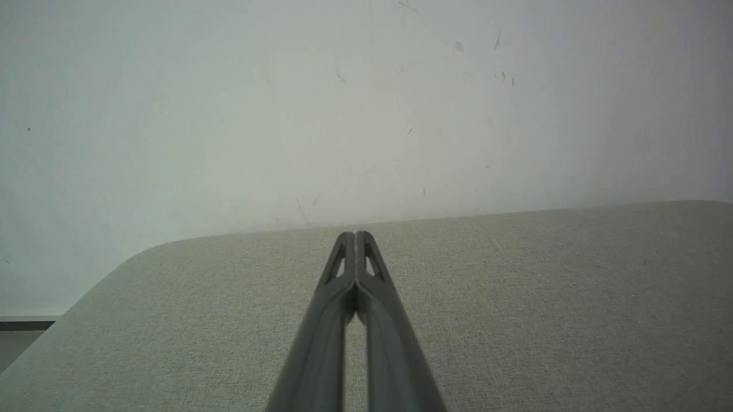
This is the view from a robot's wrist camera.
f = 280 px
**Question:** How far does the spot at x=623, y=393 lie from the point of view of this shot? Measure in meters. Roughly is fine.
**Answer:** I'd say 0.19 meters.

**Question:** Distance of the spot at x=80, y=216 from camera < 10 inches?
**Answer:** No.

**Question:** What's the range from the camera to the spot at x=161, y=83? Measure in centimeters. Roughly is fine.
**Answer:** Estimated at 42 centimeters.

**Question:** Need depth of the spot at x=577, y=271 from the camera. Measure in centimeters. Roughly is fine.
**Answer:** The depth is 30 centimeters.

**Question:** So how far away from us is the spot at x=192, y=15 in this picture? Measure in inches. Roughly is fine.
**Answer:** I'd say 15 inches.

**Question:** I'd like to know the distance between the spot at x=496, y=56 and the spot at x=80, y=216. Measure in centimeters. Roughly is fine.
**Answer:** About 81 centimeters, straight-line.

